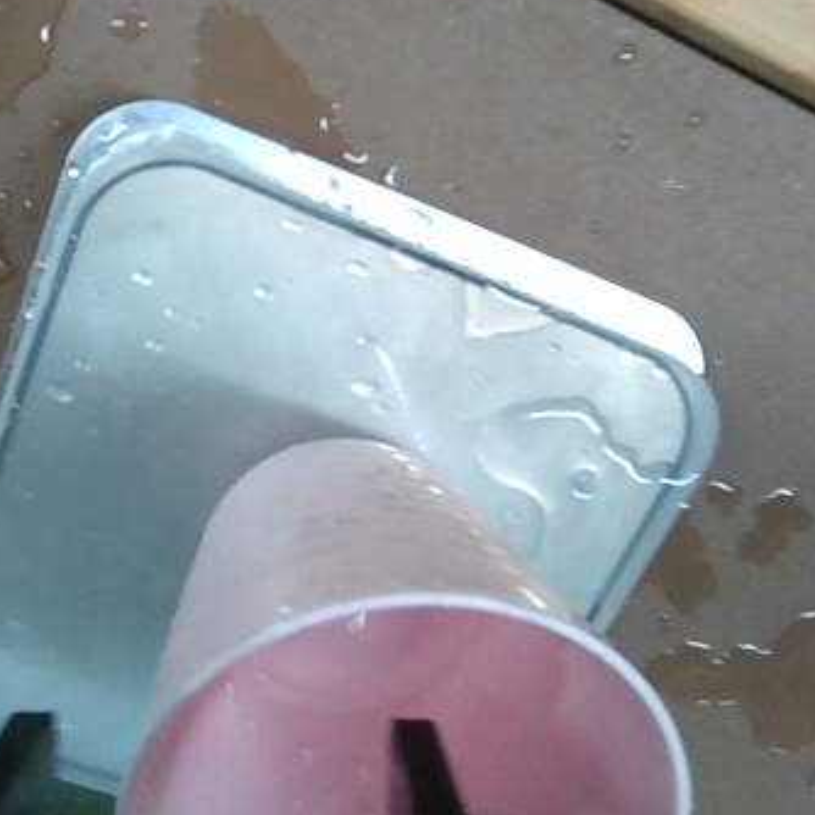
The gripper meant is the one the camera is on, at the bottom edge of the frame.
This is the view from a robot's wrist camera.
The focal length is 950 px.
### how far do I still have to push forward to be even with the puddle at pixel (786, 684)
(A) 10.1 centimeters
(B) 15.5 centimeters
(A) 10.1 centimeters

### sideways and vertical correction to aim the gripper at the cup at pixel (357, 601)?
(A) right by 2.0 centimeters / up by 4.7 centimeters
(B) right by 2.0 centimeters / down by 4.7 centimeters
(A) right by 2.0 centimeters / up by 4.7 centimeters

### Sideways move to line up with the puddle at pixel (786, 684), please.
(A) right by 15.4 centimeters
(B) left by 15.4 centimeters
(A) right by 15.4 centimeters

